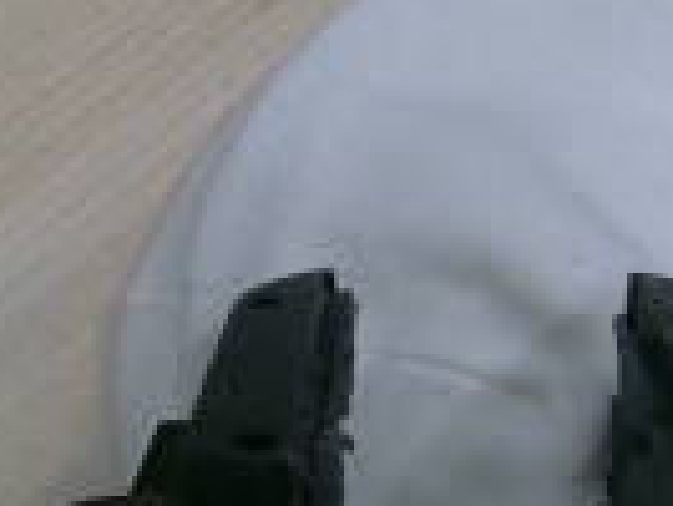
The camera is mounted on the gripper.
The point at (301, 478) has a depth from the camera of 7.2 cm.
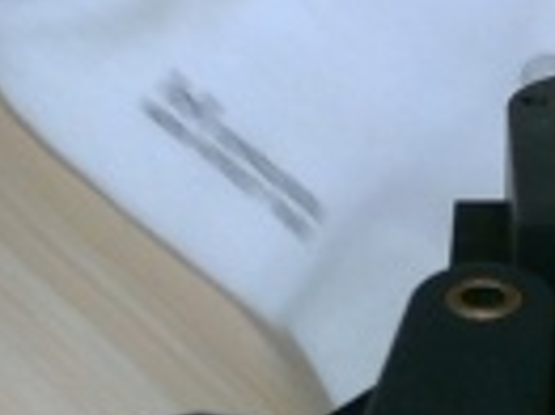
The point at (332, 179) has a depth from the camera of 16.9 cm.
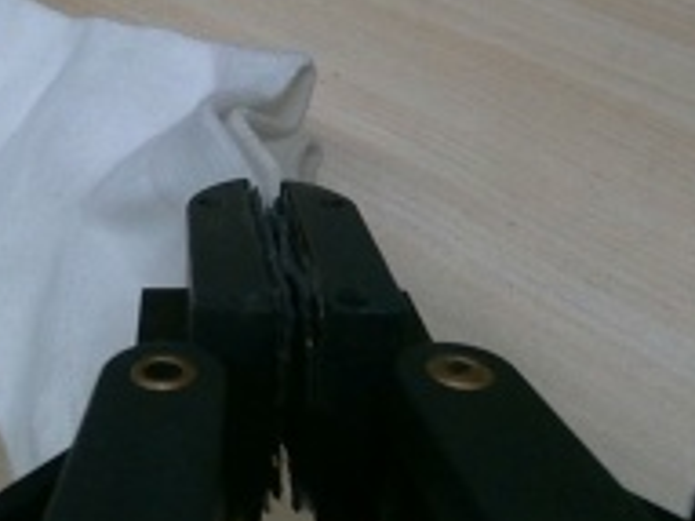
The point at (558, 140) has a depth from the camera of 18.5 cm.
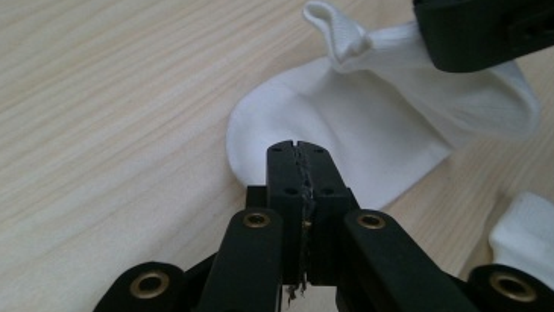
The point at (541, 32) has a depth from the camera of 7.8 cm.
